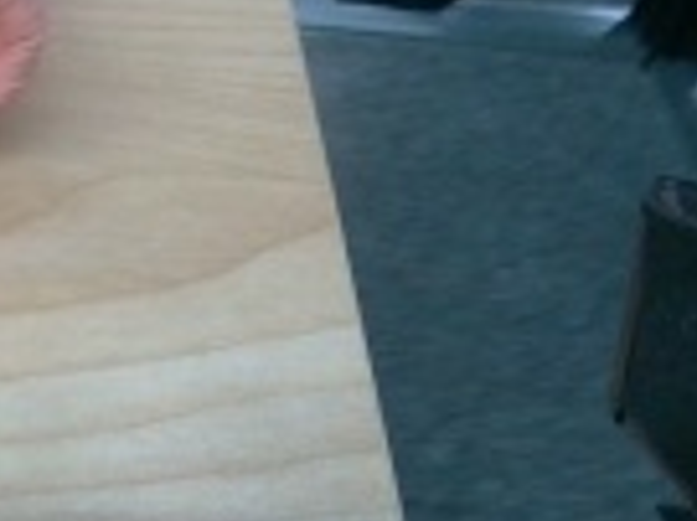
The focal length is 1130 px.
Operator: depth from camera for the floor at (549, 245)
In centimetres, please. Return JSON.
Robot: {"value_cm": 109.6}
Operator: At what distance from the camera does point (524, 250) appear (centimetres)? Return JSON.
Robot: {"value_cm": 108.4}
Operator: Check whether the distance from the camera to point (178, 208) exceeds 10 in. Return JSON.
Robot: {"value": false}
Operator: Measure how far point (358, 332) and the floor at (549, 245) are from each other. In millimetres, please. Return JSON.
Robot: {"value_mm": 948}
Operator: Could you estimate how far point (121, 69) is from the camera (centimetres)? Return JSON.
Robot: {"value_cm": 19.3}
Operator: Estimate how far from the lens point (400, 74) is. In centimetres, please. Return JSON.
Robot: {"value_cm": 121.6}
